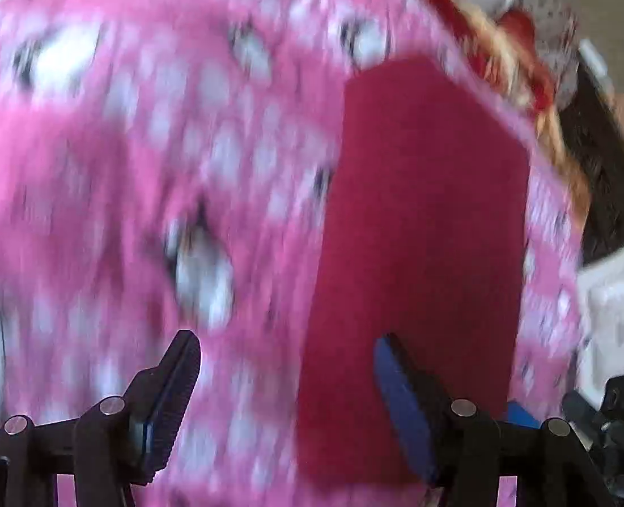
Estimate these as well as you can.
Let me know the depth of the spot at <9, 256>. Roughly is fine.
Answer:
Somewhere near 0.09 meters.
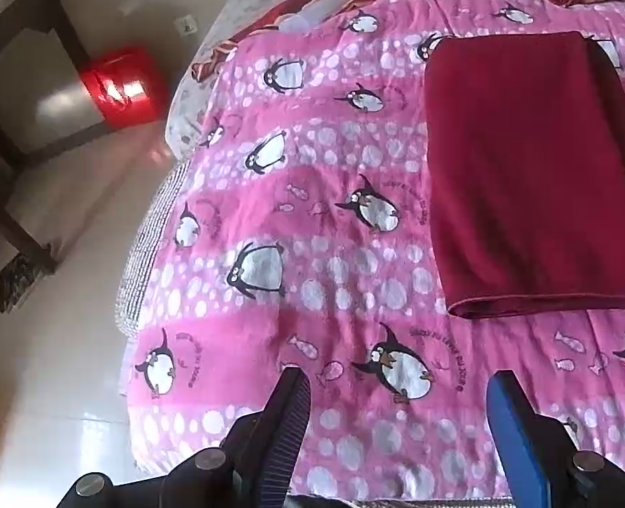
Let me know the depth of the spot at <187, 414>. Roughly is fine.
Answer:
Somewhere near 0.28 meters.
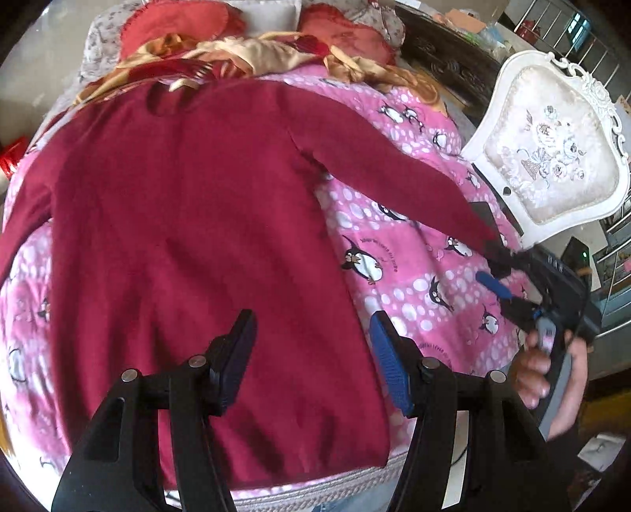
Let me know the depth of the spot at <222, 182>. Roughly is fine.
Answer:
Somewhere near 0.25 meters.
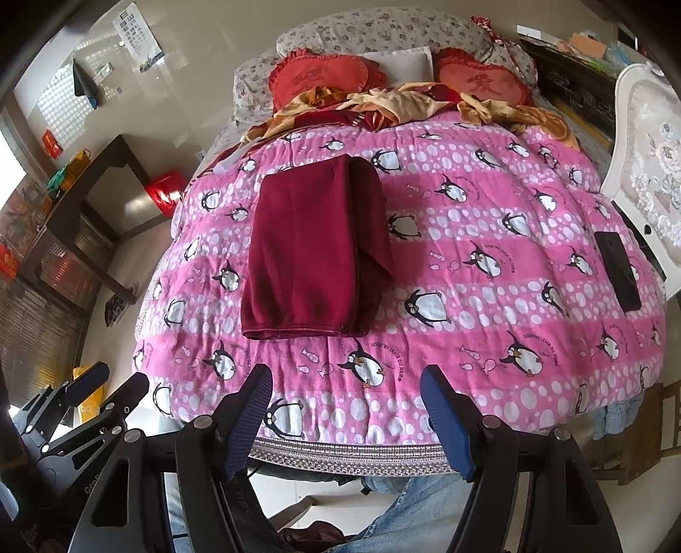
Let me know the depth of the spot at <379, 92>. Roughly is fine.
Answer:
Somewhere near 0.55 meters.
